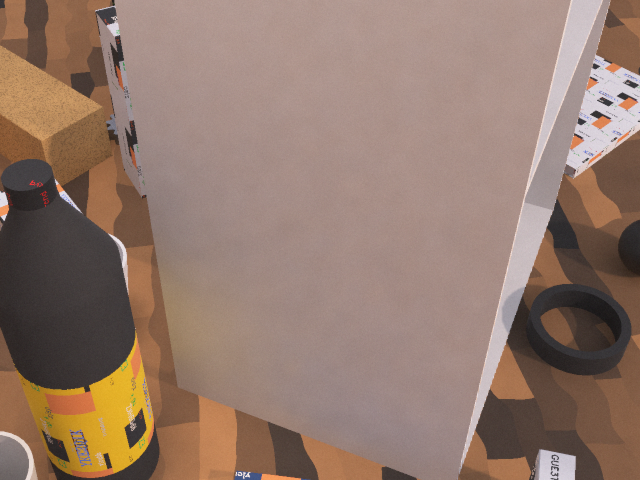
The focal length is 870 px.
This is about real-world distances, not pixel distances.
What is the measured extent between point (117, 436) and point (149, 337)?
186 mm

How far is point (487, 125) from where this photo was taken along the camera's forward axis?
0.471 metres

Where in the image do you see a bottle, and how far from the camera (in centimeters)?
[72,333], 56.2 centimeters

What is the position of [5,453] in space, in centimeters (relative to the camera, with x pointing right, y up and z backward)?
(-23.0, -15.6, -63.4)

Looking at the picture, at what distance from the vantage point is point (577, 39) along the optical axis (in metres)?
0.621

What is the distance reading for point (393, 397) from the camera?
66.7 cm

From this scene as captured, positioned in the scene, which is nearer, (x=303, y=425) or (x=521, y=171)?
(x=521, y=171)

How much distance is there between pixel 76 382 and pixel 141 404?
0.082 meters

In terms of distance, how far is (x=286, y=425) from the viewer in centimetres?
75.7

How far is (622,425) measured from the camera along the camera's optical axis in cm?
76.8

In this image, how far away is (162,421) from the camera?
76.4 cm

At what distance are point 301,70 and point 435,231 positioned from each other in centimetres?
12.9

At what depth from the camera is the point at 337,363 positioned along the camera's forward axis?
66.8 centimetres

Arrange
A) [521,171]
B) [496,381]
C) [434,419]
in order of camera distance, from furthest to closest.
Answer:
[496,381] → [434,419] → [521,171]

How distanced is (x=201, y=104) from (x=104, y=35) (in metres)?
0.368

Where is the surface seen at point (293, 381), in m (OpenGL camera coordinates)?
(-0.022, -0.115, -0.708)

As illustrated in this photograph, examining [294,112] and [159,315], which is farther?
[159,315]

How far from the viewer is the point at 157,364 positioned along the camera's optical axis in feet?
2.652
